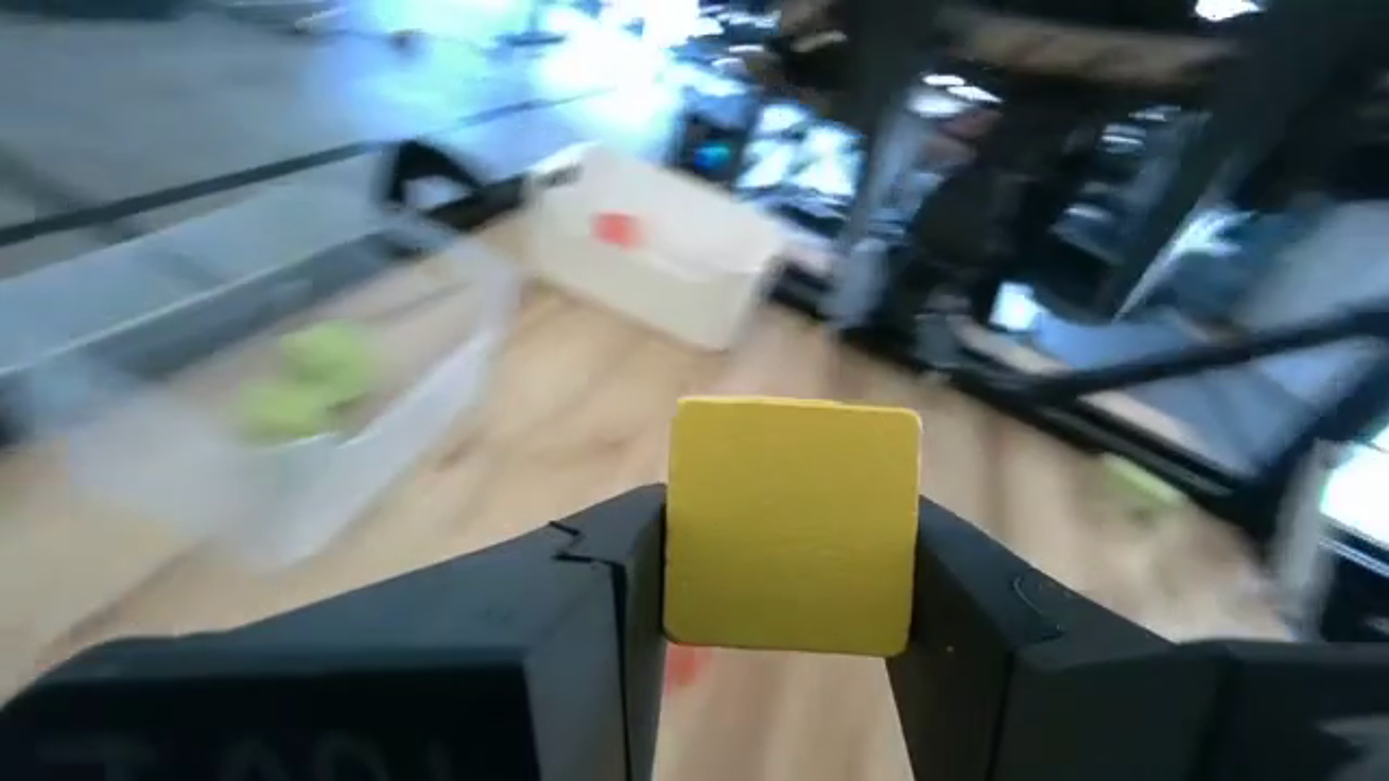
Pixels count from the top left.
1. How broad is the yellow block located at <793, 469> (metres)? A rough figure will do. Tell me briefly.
The breadth of the yellow block located at <793, 469> is about 0.03 metres.
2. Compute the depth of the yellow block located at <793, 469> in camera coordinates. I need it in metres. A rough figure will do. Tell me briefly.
In this image, the depth of the yellow block located at <793, 469> is roughly 0.08 metres.
